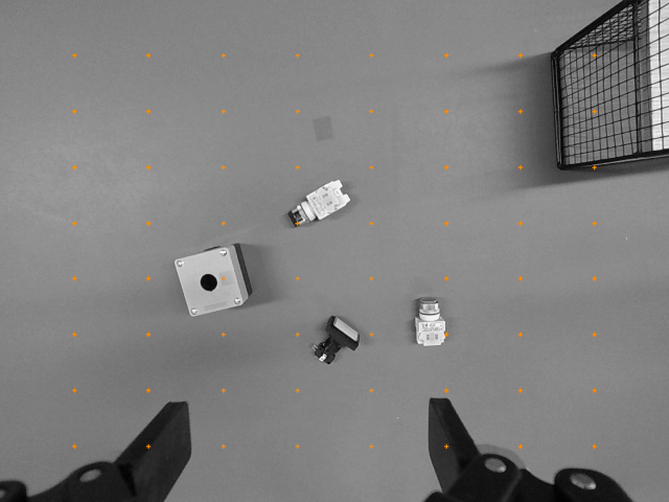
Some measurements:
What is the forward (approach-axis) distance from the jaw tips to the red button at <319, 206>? 38.3 centimetres
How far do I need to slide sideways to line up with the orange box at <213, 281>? 14.9 centimetres left
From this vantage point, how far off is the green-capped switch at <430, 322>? 55.9 centimetres
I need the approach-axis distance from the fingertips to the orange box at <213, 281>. 35.6 centimetres
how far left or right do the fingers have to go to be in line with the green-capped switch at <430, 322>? 13.7 centimetres right
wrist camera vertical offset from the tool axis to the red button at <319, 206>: 9.4 centimetres up
